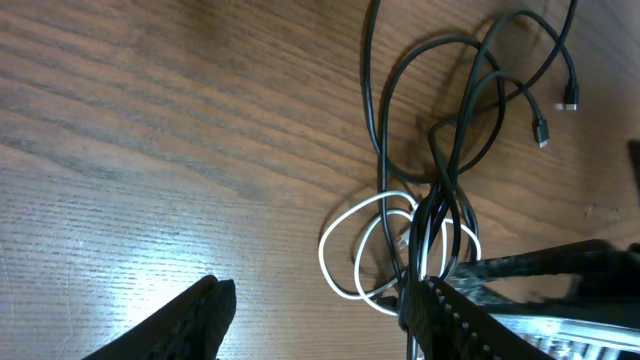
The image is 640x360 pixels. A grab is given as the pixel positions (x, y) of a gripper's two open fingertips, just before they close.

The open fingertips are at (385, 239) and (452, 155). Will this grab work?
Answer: Yes

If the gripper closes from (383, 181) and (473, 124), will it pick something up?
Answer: No

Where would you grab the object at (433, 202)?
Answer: [[400, 242], [444, 148]]

